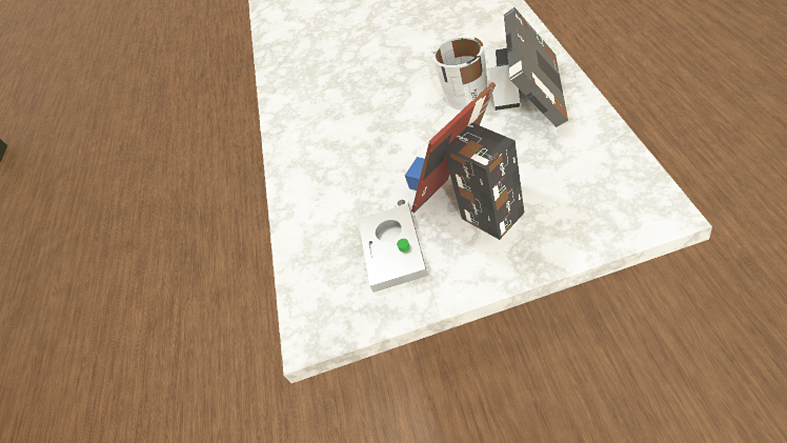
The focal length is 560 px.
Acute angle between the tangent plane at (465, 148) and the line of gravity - 90°
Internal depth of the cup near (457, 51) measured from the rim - 9.1 centimetres
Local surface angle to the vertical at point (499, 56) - 90°
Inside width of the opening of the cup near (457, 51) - 7.4 centimetres
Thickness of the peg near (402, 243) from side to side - 1.6 centimetres
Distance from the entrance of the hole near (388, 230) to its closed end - 1.3 centimetres
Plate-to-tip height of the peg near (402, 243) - 0.9 centimetres
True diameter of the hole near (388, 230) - 3.9 centimetres
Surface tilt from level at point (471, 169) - 89°
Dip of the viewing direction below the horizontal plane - 48°
